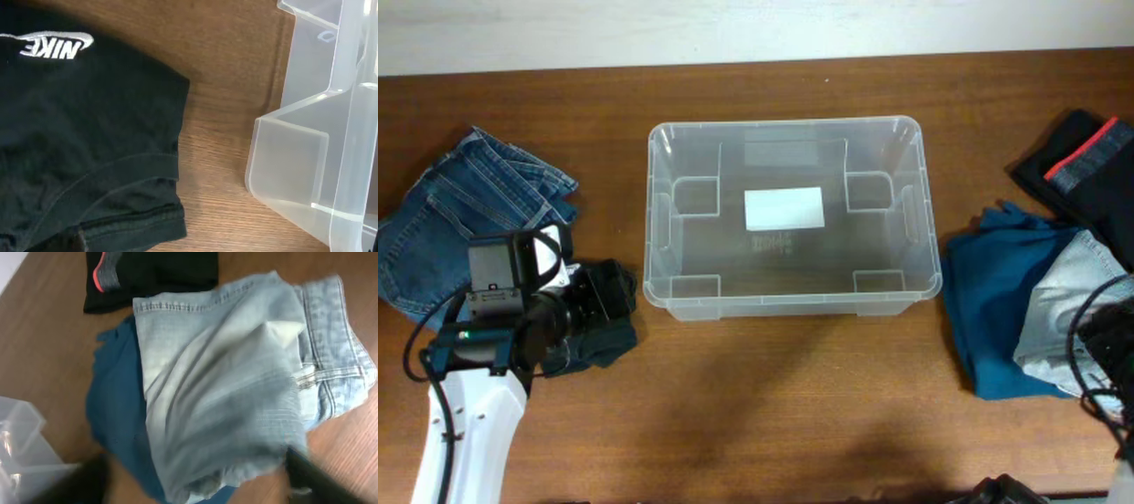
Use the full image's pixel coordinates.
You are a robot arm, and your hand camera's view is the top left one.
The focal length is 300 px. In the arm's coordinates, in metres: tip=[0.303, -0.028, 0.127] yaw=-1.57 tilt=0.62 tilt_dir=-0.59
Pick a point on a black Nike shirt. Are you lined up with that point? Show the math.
Black Nike shirt: pixel (41, 135)
Where the gripper would land, going straight down: (168, 191)
Error right in the picture: about -0.074 m
Error up in the picture: about 0.036 m
Picture right, in the arm's axes = (cos(yaw), sin(yaw)) = (cos(-1.57), sin(-1.57)) = (0.001, -1.000)
Picture up, in the arm's axes = (-sin(yaw), cos(yaw)) = (1.000, 0.001)
Move = error right * picture right + error up * picture up = -0.074 * (0.001, -1.000) + 0.036 * (1.000, 0.001) = (0.036, 0.074) m
Goal = tip + move = (0.303, -0.028) + (0.036, 0.074) = (0.339, 0.046) m
Length of the move = sqrt(0.036^2 + 0.074^2) = 0.082 m
Lined up (within 0.02 m)? 0.082 >= 0.02, so no
